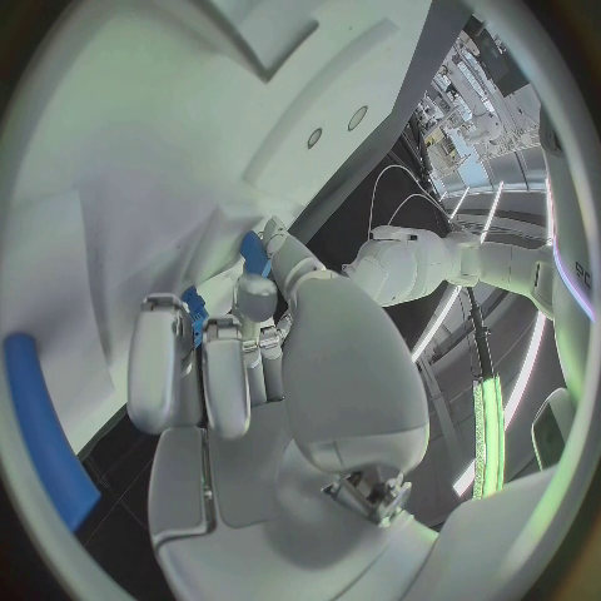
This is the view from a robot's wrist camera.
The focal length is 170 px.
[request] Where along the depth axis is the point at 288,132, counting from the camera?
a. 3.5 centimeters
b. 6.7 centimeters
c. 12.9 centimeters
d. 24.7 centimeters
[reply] b.
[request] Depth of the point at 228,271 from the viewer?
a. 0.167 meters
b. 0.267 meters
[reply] a.
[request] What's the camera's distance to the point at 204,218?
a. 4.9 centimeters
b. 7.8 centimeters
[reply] b.
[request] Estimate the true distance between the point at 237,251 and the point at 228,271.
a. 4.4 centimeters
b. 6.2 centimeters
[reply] a.
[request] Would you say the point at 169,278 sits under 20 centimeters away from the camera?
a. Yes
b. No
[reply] a.
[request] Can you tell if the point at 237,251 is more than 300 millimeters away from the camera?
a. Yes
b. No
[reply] b.
